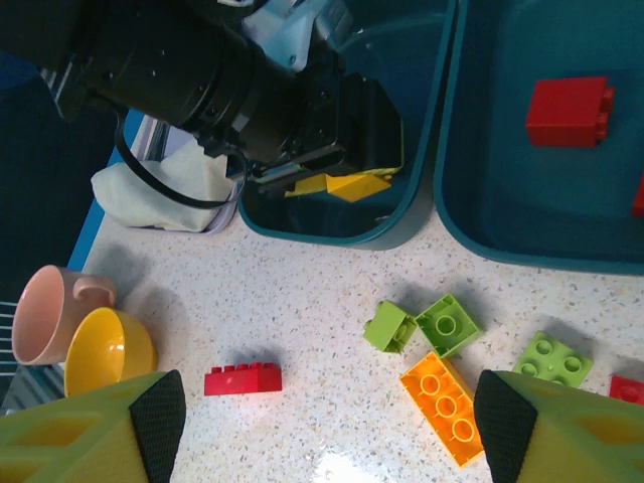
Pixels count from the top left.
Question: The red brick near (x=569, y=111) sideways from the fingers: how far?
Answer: 15.0 cm to the right

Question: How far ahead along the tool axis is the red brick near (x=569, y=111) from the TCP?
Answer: 18.6 cm

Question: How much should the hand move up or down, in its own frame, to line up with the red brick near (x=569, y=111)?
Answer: 4.0 cm up

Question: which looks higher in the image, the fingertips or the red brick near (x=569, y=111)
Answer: the red brick near (x=569, y=111)

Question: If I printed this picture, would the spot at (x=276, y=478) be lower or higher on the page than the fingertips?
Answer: lower

